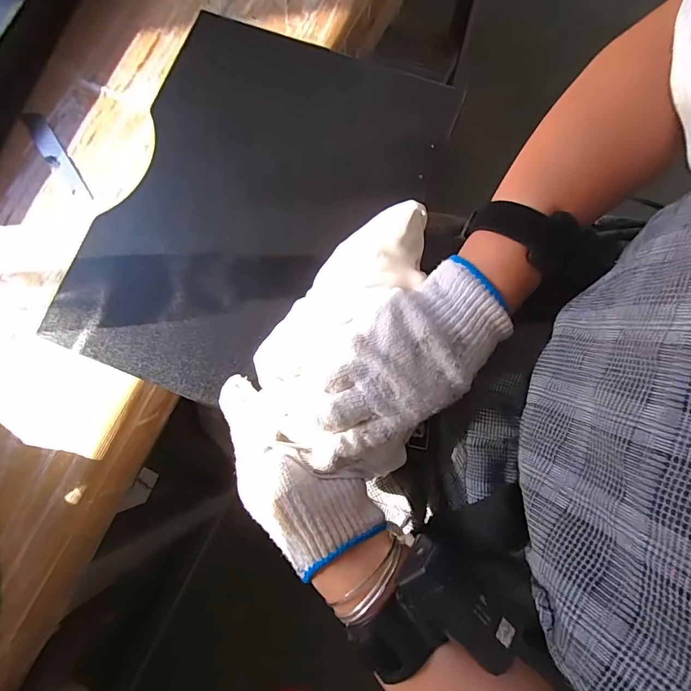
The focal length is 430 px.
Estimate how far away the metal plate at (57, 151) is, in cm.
35.5
